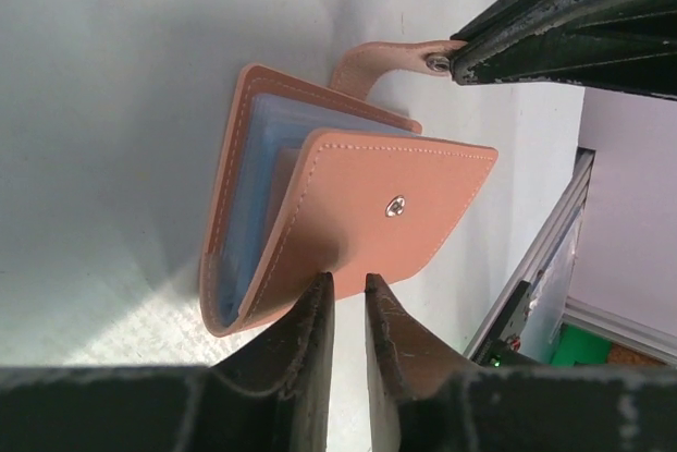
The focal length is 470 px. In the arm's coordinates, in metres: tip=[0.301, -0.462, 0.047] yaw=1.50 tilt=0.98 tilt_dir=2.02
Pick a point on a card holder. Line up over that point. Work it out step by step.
Card holder: pixel (352, 197)
Where the gripper would land: (272, 250)
Error right in the image ≈ 0.000 m
Error up in the image ≈ 0.029 m
Image right, in the arm's axes = (cos(yaw), sin(yaw)) = (cos(1.50), sin(1.50)) = (0.071, 0.997)
Image up, in the arm's axes = (-sin(yaw), cos(yaw)) = (-0.997, 0.071)
Move = error right · image right + error up · image up = 0.000 · (0.071, 0.997) + 0.029 · (-0.997, 0.071) = (-0.029, 0.002) m
New position = tip + move = (0.301, -0.462) + (-0.029, 0.002) = (0.272, -0.460) m
Distance to move = √((-0.029)² + 0.002²) = 0.029 m
Lined up already (within 0.02 m)? 0.029 ≥ 0.02, so no
